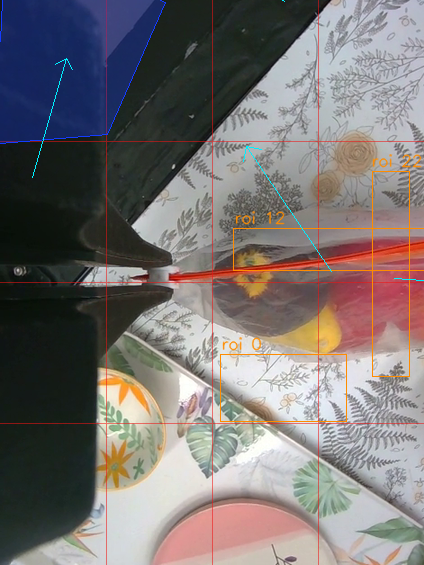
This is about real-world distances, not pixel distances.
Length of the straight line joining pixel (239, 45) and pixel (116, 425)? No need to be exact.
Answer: My estimate is 40cm.
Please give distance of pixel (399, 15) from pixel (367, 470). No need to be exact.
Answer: Close to 45cm.
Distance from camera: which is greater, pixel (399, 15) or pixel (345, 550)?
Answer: Looks like pixel (345, 550).
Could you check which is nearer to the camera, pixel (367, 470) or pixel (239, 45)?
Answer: The closer one is pixel (239, 45).
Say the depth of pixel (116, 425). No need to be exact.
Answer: Somewhere near 37cm.
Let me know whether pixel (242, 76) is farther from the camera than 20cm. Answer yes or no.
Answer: Yes.
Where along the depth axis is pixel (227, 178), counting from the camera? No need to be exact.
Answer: Pixel (227, 178) sits about 35cm away.
